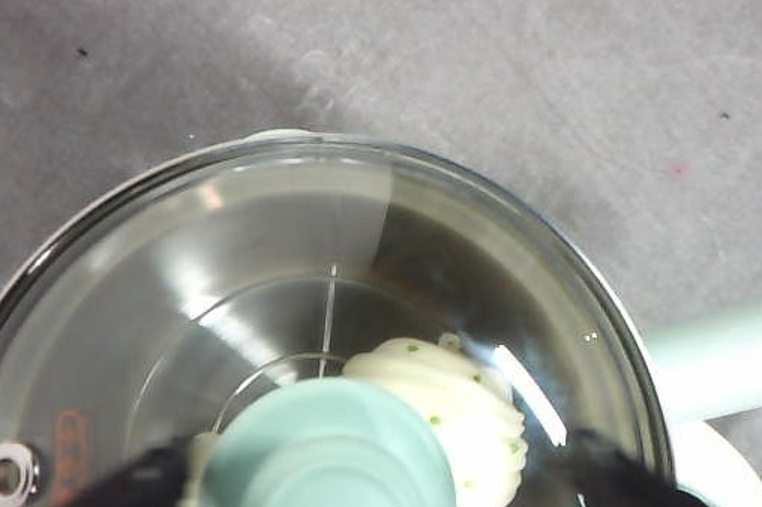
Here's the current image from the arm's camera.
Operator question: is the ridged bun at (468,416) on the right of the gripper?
yes
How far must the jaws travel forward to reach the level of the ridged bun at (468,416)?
The ridged bun at (468,416): 1.6 in.
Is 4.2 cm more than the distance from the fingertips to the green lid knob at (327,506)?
yes
